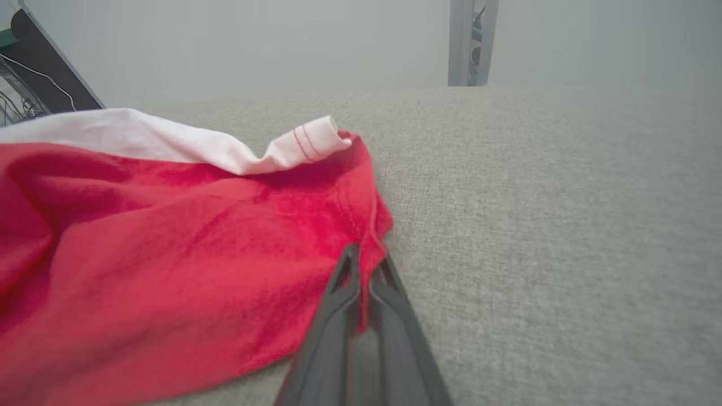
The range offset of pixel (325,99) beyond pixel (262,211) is 12.1 centimeters.
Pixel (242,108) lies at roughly 25.9 centimeters from the camera.
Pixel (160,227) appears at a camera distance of 11.0 centimeters.
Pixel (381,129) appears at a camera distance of 17.9 centimeters.
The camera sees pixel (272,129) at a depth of 21.3 centimeters.
